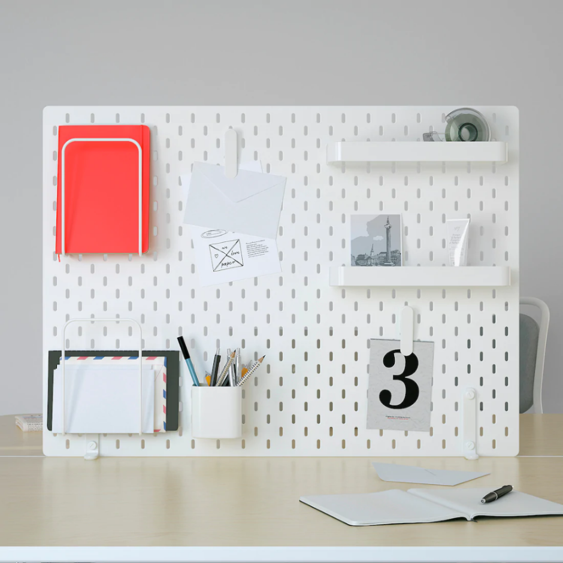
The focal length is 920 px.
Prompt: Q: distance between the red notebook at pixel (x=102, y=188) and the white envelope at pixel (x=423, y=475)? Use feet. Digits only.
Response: 2.2

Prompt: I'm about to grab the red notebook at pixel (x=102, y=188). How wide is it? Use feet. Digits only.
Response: 0.5

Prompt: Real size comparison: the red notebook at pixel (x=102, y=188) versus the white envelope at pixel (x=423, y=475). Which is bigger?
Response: red notebook

